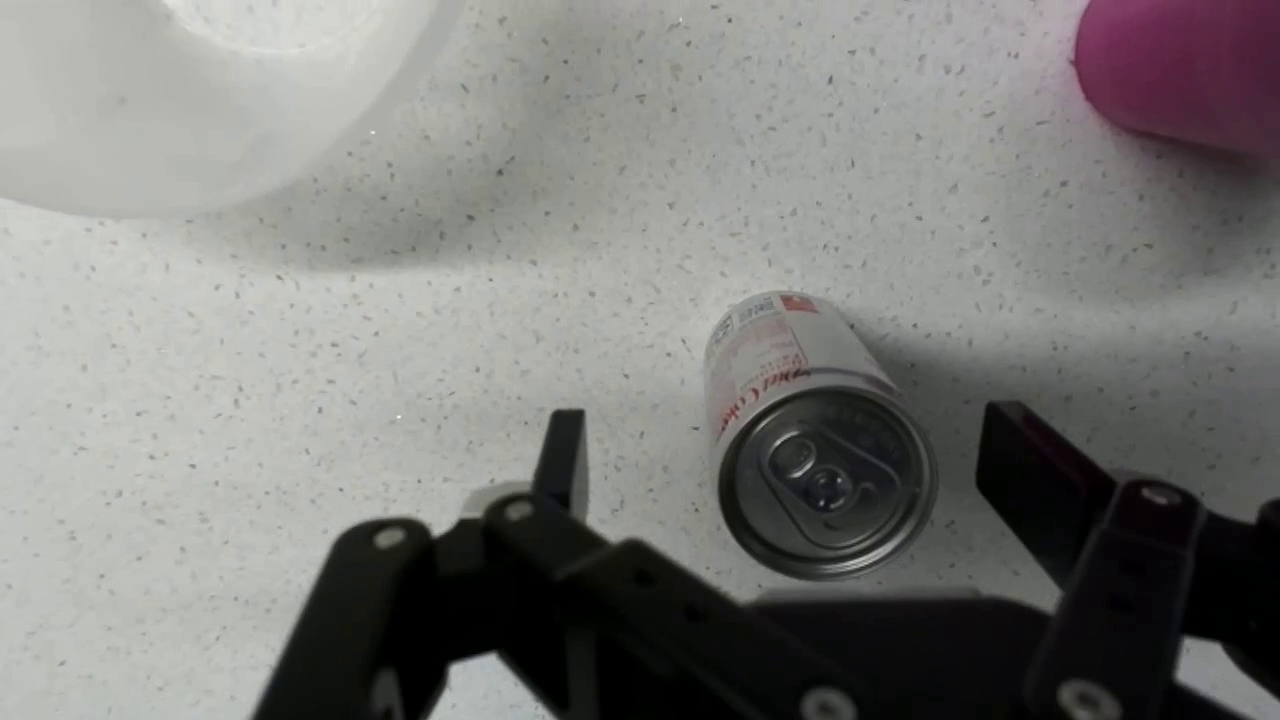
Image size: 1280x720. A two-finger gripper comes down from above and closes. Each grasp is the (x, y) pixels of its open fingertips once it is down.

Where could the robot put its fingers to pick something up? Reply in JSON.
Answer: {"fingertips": [[681, 485], [937, 382]]}

